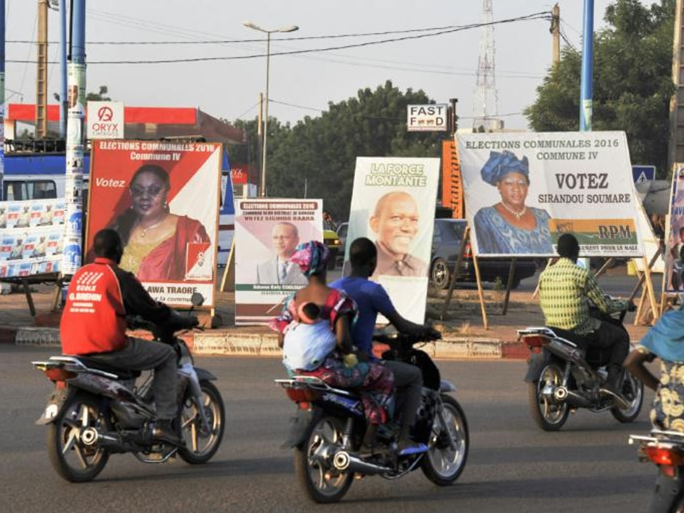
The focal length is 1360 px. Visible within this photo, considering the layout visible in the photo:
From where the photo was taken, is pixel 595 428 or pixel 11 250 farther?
pixel 11 250

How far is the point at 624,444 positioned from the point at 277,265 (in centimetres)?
819

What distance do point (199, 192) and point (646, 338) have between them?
39.9ft

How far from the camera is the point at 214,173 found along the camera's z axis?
59.4 ft

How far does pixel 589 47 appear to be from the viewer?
20.8 meters

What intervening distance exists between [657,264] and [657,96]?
23.7 metres

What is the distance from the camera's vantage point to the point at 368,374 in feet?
25.8

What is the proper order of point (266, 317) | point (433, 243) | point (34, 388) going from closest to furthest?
point (34, 388) → point (266, 317) → point (433, 243)

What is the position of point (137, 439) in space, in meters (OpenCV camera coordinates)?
(-1.28, 1.14, 8.48)

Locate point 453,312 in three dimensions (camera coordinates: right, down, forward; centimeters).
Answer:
(170, 86, 2071)

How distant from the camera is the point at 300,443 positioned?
24.7ft

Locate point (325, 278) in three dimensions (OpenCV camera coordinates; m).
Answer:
(-0.10, 0.13, 8.00)

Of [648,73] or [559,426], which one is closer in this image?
[559,426]

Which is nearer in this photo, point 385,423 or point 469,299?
point 385,423

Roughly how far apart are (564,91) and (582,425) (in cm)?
4578

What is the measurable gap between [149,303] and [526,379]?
350 centimetres

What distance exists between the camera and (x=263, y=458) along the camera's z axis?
30.9ft

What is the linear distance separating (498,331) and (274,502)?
10418 mm

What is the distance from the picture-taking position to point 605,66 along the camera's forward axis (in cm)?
5354

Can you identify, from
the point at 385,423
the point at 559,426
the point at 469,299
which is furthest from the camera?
the point at 469,299

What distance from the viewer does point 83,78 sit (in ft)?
60.6

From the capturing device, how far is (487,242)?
1832 cm

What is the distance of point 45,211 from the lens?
61.7 ft
